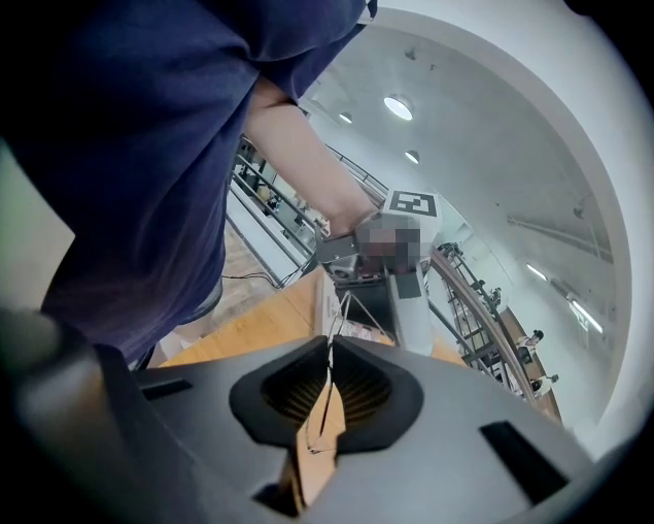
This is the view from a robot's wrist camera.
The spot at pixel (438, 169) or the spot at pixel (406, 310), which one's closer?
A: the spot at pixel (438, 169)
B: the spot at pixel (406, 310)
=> B
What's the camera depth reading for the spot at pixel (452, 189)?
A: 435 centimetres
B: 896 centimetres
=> A
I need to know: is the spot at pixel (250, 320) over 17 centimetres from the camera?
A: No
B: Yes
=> B
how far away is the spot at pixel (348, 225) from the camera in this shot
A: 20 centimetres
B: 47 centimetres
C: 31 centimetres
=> A
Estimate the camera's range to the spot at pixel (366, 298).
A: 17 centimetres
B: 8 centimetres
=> A
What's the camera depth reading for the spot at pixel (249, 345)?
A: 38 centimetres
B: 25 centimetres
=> B
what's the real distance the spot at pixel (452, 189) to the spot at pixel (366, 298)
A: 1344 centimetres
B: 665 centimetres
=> B
